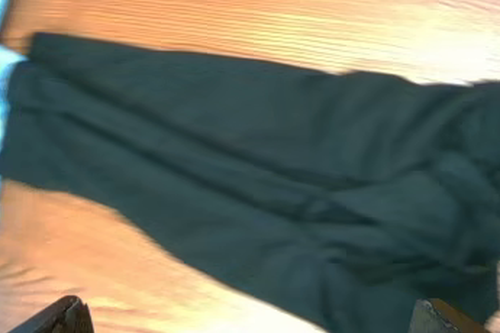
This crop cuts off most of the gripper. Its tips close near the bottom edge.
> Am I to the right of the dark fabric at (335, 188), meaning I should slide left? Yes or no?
no
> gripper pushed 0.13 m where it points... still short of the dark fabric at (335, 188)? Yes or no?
yes
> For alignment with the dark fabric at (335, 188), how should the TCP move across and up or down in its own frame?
0.077 m right and 0.141 m down
